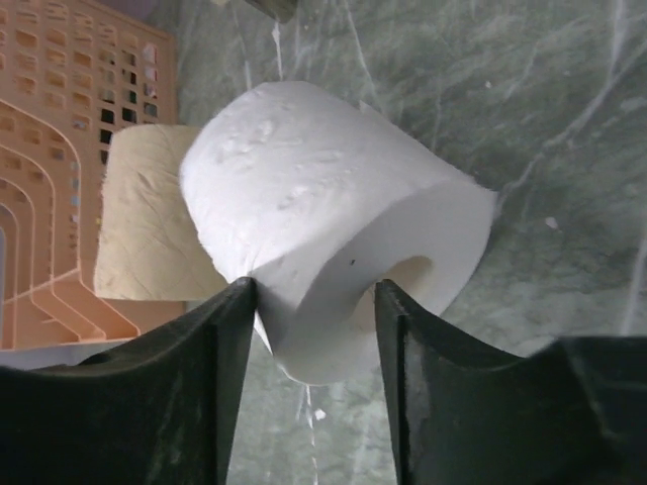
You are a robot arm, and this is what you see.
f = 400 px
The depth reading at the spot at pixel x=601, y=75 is 6.4 inches.
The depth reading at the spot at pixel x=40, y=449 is 1.6 inches.
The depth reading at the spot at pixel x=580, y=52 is 6.7 inches.
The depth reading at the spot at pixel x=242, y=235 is 5.5 inches.
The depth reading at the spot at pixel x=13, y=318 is 18.7 inches.
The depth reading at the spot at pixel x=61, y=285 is 14.7 inches.
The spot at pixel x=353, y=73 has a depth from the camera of 10.0 inches.
